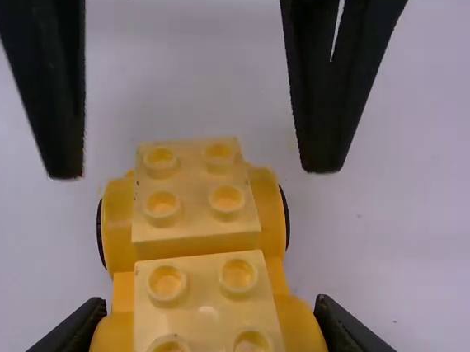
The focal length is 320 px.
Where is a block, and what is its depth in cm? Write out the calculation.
Pixel: (207, 330)
Endpoints: (133, 321), (278, 321)
Size in pixels = 278 - 133 = 145 px
Actual size ≈ 3.1 cm
Depth = focal length · actual size / size in pixels = 320 · 3.1 / 145 = 6.8 cm
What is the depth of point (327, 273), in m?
0.119
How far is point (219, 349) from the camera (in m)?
0.065
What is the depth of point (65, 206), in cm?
13.7
